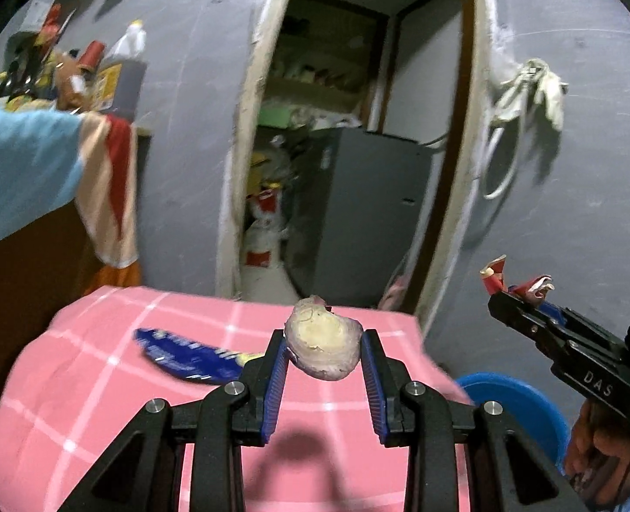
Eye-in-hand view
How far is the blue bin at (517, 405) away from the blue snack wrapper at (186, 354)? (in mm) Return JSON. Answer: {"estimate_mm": 559}
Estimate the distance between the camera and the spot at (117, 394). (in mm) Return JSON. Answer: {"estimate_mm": 159}
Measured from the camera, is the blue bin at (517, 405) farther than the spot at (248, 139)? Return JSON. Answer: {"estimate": false}
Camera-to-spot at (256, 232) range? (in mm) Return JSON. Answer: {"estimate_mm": 1588}
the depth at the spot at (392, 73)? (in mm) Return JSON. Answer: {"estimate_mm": 1528}
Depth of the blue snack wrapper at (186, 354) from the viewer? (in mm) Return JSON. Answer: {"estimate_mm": 224}
